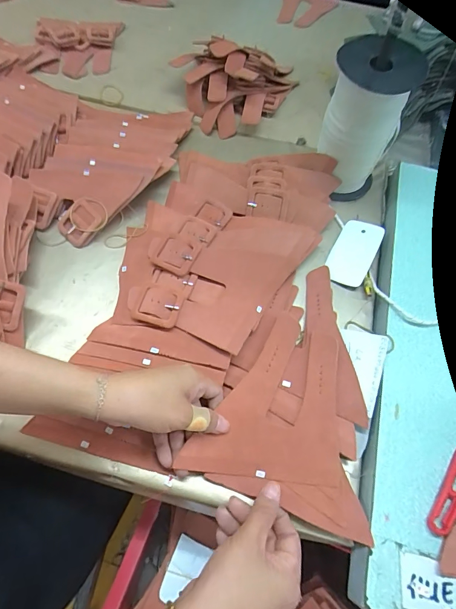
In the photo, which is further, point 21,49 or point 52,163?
point 21,49

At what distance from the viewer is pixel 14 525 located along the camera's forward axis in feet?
1.352

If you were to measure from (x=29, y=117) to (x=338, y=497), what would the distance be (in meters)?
0.618

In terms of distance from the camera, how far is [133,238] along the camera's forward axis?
0.469 metres

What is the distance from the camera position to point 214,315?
0.397 m

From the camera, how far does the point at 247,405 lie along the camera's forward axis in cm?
36.5

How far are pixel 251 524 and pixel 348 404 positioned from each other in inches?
5.81

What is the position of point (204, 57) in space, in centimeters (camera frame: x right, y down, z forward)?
(-3.9, -40.5, 58.7)

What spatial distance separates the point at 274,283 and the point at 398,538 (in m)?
0.278

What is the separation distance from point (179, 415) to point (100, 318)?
178 millimetres

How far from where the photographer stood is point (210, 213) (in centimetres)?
45.6

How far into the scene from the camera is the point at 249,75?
58.0 cm

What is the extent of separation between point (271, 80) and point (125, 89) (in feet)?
0.822

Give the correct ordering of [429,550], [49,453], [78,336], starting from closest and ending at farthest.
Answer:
[429,550], [49,453], [78,336]

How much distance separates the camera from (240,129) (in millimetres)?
576

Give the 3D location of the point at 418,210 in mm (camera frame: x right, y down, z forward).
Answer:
(262, -130, 492)

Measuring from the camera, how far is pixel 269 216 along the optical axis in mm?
449

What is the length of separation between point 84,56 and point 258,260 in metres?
0.539

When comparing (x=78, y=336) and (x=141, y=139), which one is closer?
(x=78, y=336)

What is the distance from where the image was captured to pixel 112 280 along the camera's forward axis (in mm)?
440

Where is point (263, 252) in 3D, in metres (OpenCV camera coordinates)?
(0.044, -0.064, 0.440)

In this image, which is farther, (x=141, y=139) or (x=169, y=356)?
(x=141, y=139)

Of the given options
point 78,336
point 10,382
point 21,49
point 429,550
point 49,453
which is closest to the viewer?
point 10,382
